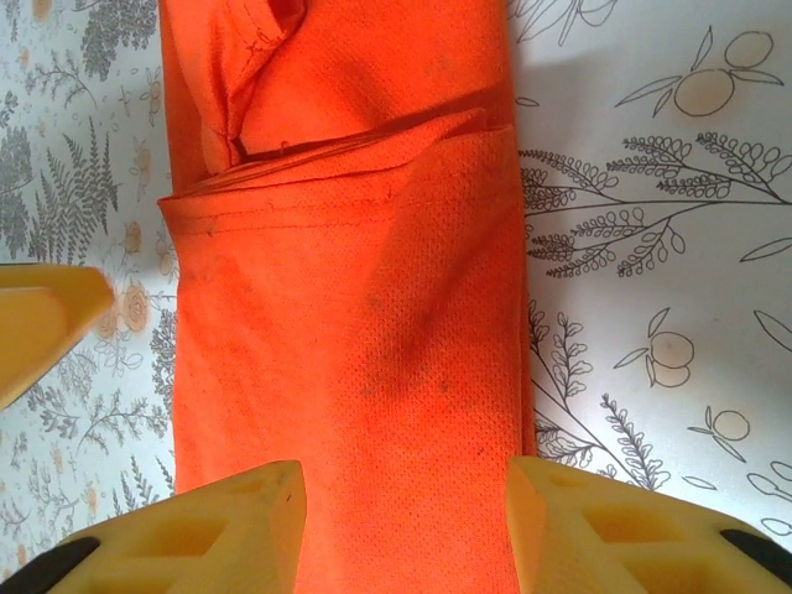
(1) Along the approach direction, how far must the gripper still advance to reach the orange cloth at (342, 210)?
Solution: 7.6 centimeters
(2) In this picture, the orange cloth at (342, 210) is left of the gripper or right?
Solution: left
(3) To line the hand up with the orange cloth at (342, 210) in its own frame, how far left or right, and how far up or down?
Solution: left by 1.8 centimeters, up by 3.3 centimeters
